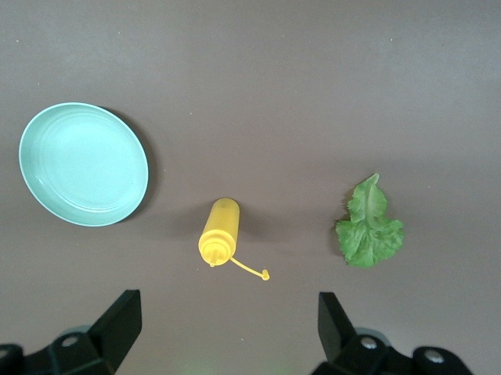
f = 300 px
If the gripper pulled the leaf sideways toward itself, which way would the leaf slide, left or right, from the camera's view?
left

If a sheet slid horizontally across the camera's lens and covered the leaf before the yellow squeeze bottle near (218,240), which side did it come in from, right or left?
right

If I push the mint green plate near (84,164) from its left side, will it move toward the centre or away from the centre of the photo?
toward the centre

